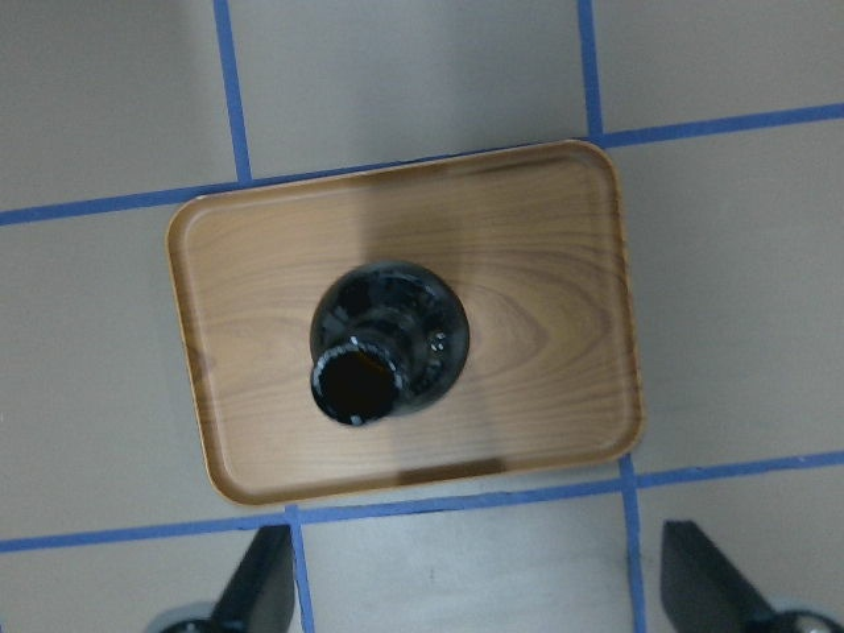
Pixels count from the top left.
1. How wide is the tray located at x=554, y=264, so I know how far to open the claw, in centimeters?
Approx. 22.4 cm
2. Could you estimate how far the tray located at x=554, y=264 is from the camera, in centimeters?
Approx. 42.5 cm
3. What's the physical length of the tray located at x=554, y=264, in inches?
Approx. 12.4 in
